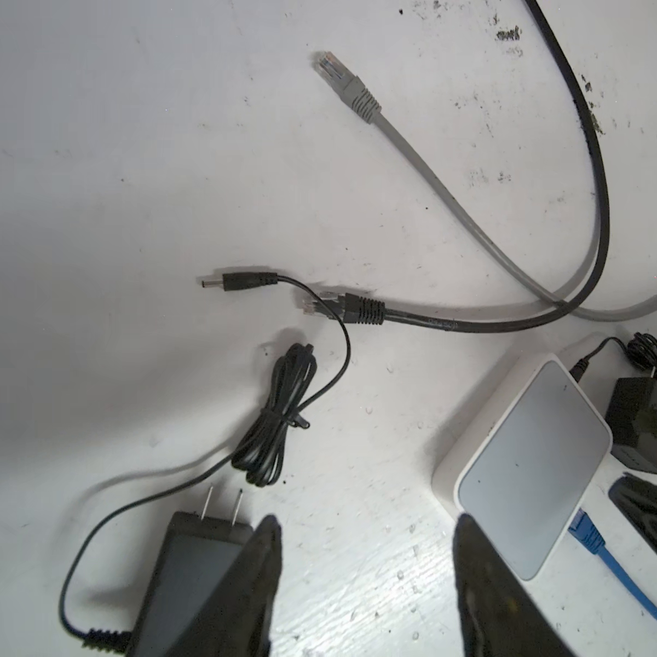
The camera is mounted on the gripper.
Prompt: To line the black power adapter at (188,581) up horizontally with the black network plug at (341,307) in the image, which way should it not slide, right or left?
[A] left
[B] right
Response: [A] left

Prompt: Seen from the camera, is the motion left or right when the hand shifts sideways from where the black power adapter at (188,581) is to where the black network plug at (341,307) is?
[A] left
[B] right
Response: [B] right

